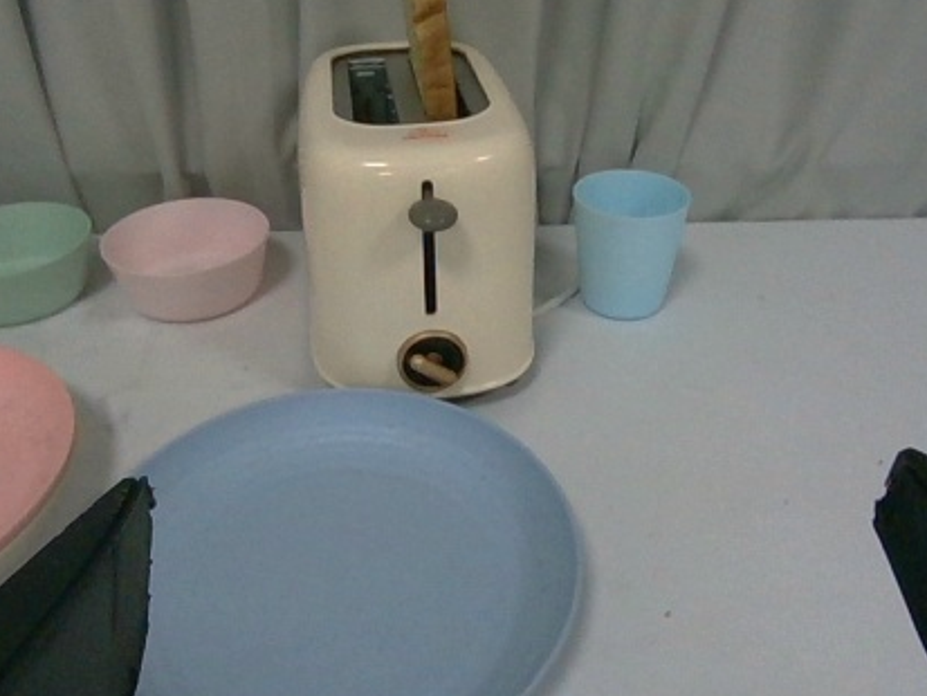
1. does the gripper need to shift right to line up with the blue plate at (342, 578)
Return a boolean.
false
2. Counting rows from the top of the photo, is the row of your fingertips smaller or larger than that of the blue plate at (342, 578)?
The row number is smaller for the fingertips.
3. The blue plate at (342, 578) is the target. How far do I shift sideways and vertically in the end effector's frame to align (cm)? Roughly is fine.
Move the gripper 4 cm left and 26 cm down.
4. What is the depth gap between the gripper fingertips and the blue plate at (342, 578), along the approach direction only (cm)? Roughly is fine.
21 cm in the pointing direction.
